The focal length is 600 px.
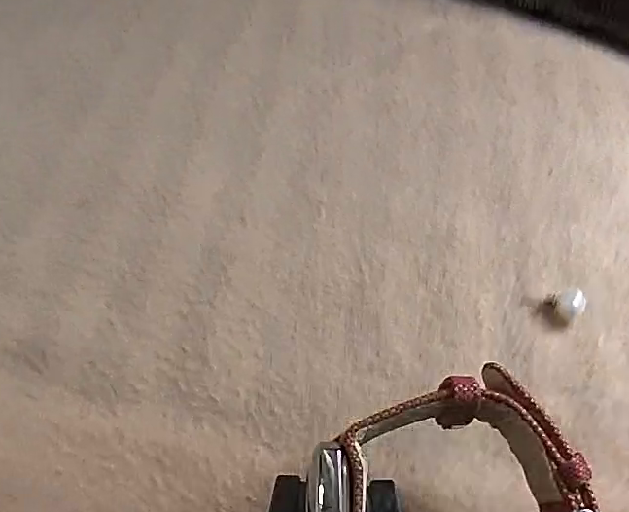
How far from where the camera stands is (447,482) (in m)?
0.136

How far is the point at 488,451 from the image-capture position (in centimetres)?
14.1

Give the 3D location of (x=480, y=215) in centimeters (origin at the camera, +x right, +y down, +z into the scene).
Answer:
(5.2, -1.3, 18.3)

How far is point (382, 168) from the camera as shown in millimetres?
190

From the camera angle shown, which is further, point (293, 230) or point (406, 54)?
point (406, 54)

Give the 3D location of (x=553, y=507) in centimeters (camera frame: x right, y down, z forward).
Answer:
(4.6, 4.7, 10.1)

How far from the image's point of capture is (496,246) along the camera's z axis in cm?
17.7

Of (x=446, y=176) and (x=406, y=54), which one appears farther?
(x=406, y=54)

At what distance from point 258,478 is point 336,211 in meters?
0.082

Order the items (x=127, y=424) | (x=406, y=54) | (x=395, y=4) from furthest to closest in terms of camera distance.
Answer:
(x=395, y=4)
(x=406, y=54)
(x=127, y=424)

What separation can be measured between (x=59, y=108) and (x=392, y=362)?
0.143m

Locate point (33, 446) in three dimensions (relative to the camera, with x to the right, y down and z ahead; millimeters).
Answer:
(-70, 45, 131)

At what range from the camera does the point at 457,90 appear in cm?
21.7

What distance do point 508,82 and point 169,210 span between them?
0.141 m

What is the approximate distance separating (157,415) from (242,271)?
4.6cm

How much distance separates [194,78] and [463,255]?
112 mm

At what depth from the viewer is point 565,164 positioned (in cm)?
20.1

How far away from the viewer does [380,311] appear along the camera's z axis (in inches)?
6.33

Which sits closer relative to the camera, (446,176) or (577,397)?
(577,397)

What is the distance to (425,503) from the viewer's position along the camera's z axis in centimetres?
13.3

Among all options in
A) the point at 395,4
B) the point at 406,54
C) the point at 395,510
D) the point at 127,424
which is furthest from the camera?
the point at 395,4

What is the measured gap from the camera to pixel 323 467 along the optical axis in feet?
0.337

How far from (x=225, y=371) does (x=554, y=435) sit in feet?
0.266
